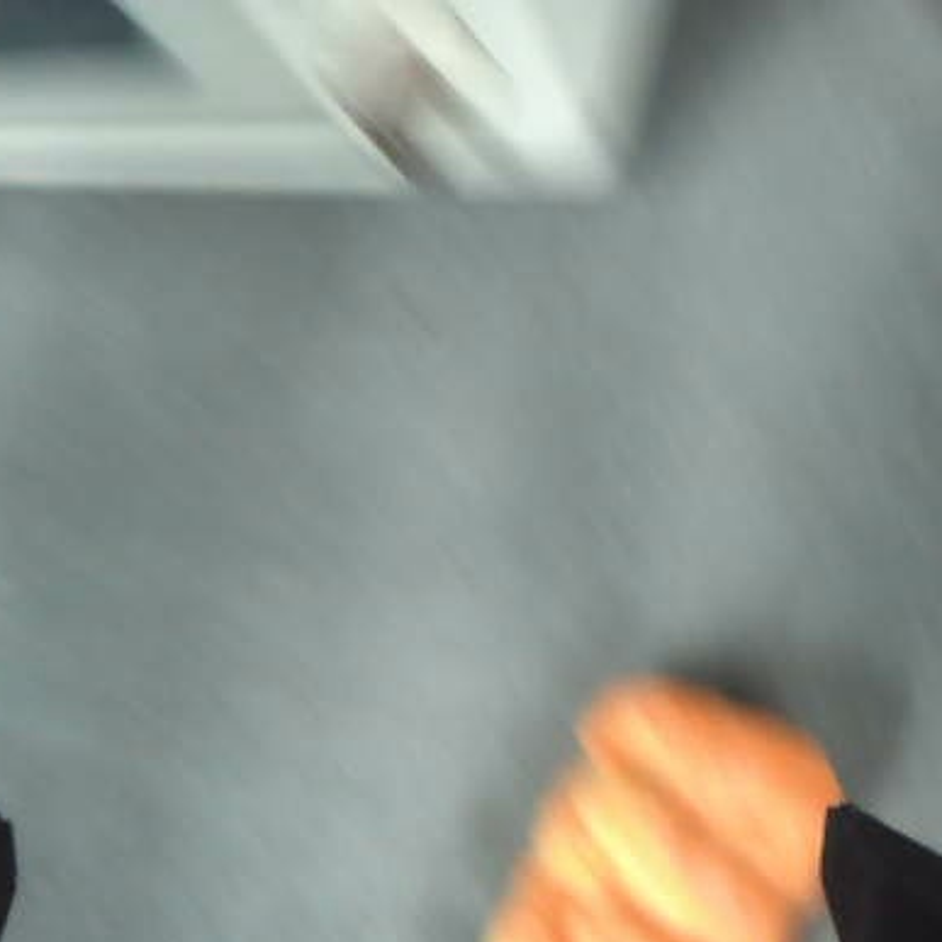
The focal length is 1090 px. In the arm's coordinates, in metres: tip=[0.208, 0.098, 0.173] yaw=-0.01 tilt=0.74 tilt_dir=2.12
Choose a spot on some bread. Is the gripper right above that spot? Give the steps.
Bread: pixel (653, 914)
Where the gripper would land: (671, 849)
Error right in the picture ≈ -0.005 m
Error up in the picture ≈ -0.013 m
Picture right, in the arm's axes = (cos(yaw), sin(yaw)) = (cos(-0.01), sin(-0.01)) = (1.000, -0.010)
Picture up, in the arm's axes = (-sin(yaw), cos(yaw)) = (0.010, 1.000)
Move = error right × picture right + error up × picture up = -0.005 × (1.000, -0.010) + (-0.013) × (0.010, 1.000) = (-0.005, -0.013) m
New position = tip + move = (0.208, 0.098) + (-0.005, -0.013) = (0.203, 0.085) m
Distance to move = √((-0.005)² + (-0.013)²) = 0.014 m
Lined up (within 0.02 m)? 0.014 < 0.02, so yes
